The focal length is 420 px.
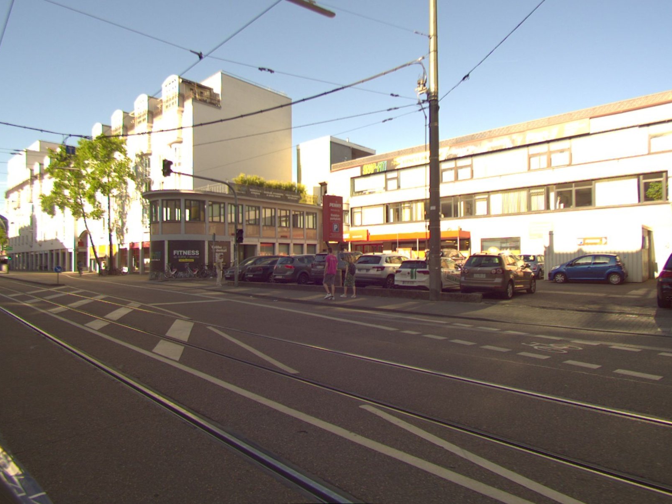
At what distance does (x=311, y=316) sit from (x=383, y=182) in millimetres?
28916

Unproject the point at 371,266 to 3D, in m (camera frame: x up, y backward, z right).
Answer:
(-0.60, -17.51, 1.50)

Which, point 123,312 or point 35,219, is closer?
point 123,312

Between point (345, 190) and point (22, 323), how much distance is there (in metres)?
34.1

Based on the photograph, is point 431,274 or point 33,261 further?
point 33,261

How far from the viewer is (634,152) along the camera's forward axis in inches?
1049

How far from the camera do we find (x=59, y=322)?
11.1m

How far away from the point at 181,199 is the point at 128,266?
2072 cm

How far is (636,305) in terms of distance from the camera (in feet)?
42.3

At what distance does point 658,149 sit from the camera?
84.8ft

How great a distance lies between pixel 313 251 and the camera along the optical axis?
137 ft

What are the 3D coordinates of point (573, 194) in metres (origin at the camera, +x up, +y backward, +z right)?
(3.86, -28.84, 16.36)

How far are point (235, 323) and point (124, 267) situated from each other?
51969 millimetres

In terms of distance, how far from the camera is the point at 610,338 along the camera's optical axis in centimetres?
826

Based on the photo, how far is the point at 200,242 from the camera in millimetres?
32348

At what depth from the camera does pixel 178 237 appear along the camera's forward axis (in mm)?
31770

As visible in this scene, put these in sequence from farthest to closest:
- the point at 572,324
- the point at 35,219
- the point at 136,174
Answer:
1. the point at 35,219
2. the point at 136,174
3. the point at 572,324

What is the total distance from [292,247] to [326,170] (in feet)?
33.7

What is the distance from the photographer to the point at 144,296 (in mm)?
21016

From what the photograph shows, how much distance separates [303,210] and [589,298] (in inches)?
1106

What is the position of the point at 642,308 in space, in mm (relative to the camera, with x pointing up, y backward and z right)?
(-1593, -12118, 8839)

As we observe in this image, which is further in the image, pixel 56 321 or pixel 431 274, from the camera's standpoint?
pixel 431 274

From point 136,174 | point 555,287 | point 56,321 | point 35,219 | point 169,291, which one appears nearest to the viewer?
point 56,321
